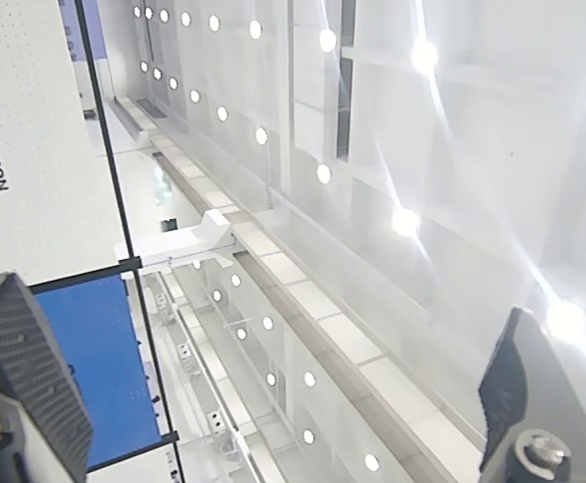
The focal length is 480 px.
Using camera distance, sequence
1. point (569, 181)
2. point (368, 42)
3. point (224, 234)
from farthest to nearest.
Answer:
1. point (224, 234)
2. point (368, 42)
3. point (569, 181)

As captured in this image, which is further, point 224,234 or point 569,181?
point 224,234

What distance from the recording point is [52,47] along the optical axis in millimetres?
2007

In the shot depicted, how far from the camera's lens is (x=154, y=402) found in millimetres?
3043

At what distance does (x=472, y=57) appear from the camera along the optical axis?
4417 millimetres

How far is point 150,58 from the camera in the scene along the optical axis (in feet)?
31.357

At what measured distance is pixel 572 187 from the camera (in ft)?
13.058

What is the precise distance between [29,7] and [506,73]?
367.8 centimetres

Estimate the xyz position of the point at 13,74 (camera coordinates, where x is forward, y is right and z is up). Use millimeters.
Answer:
(1978, -1177, 706)

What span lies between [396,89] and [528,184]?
1.747m

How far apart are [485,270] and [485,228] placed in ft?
1.400

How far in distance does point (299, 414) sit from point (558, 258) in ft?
14.131

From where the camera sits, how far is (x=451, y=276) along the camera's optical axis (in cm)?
523.4

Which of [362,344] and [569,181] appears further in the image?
[362,344]

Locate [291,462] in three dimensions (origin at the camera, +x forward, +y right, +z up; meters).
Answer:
(6.735, -0.013, -3.261)

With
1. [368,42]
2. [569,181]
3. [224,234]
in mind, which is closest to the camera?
[569,181]

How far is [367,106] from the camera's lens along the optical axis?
5640 millimetres

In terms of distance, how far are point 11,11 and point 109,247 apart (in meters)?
1.115

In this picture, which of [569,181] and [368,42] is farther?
[368,42]

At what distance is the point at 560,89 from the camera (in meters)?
3.866

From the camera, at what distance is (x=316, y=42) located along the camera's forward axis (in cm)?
598.4

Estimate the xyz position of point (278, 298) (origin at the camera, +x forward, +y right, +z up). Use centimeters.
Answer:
(711.6, -21.1, -85.1)

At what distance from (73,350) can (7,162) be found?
1105 mm
